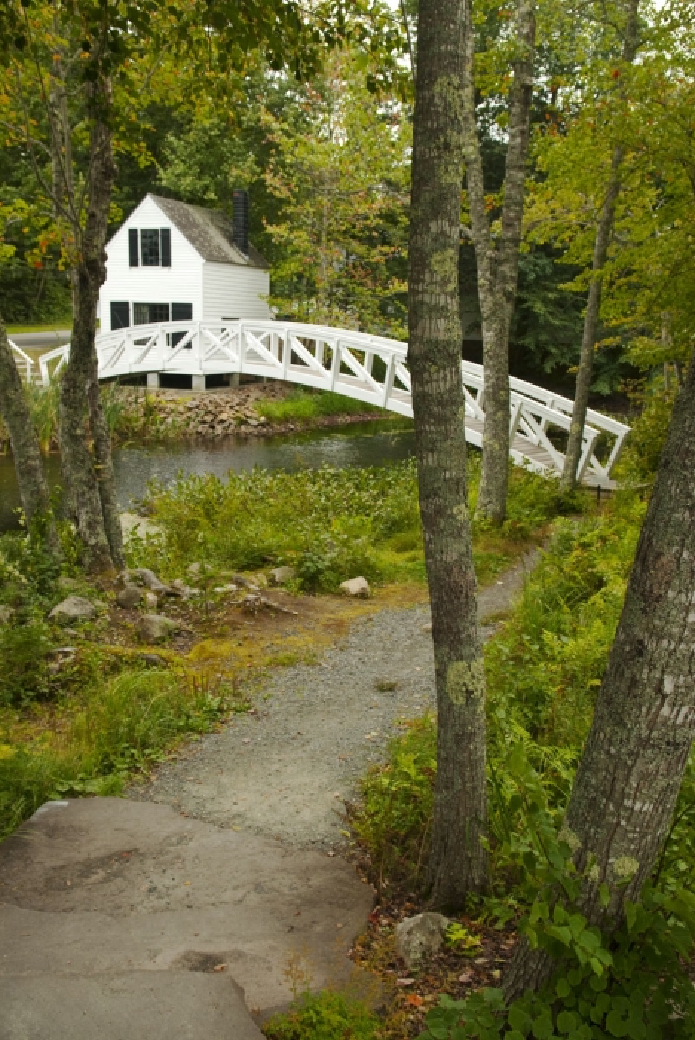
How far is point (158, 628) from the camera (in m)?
6.066
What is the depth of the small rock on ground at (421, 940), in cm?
287.3
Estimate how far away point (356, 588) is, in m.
7.520
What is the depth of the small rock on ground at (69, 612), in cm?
604.3
